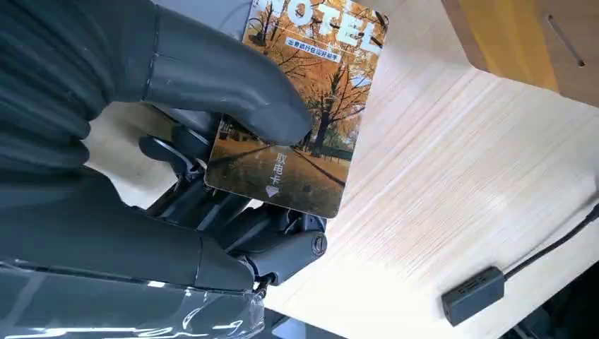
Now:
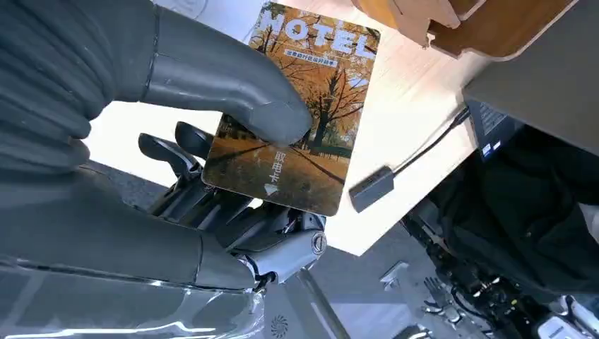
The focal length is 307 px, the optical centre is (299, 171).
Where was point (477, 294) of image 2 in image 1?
out of view
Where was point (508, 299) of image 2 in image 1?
out of view
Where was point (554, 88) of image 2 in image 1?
out of view
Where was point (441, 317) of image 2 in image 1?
out of view
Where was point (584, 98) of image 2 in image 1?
out of view
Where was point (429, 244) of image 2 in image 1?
out of view
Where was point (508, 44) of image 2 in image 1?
out of view
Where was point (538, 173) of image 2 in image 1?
out of view
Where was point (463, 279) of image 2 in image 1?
out of view
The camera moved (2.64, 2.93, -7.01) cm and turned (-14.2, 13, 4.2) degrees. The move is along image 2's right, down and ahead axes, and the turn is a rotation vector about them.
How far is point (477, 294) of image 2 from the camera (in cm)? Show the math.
Match in image 1: out of view, so can't triangulate
Depth by eye ≈ 172.9 cm
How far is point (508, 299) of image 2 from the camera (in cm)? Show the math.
Match in image 1: out of view, so can't triangulate
Depth by eye ≈ 166.9 cm
